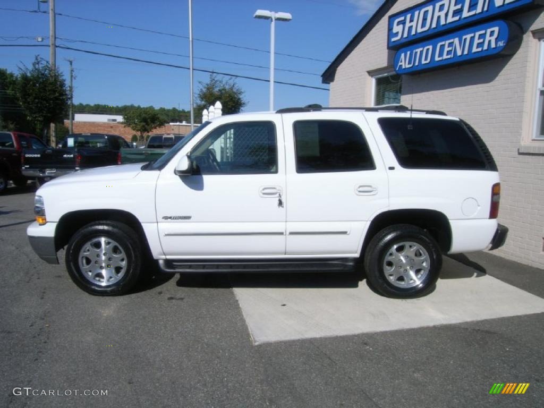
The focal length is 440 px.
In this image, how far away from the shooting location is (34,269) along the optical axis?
19.1ft

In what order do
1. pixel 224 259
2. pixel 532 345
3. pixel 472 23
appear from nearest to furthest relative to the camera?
pixel 532 345 → pixel 224 259 → pixel 472 23

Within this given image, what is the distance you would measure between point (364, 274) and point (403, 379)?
253 cm

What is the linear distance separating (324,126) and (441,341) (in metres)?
2.39

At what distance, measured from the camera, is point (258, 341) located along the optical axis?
12.7 feet

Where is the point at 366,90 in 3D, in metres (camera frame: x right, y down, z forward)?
(2.09, -2.52, 9.81)

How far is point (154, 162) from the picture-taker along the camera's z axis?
194 inches

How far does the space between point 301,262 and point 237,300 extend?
31.6 inches

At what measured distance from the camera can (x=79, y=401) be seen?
299 centimetres

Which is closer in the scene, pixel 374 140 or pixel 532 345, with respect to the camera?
pixel 532 345

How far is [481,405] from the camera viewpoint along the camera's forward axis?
3004 millimetres

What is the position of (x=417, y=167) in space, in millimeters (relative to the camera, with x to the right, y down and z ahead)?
(1548, -386, 4711)

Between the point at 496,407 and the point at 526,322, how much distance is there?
1711 millimetres

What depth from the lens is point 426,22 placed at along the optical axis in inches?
299

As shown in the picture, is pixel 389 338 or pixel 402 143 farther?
pixel 402 143

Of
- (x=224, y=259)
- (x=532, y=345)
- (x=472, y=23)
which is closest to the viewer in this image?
(x=532, y=345)

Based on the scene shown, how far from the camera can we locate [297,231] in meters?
4.57

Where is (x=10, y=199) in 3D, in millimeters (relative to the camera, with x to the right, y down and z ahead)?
(-7461, -129, 12680)

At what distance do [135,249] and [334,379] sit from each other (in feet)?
8.16

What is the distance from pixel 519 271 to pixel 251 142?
13.6ft

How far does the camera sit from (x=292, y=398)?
3.06 metres

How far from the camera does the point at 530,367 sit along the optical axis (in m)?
3.51
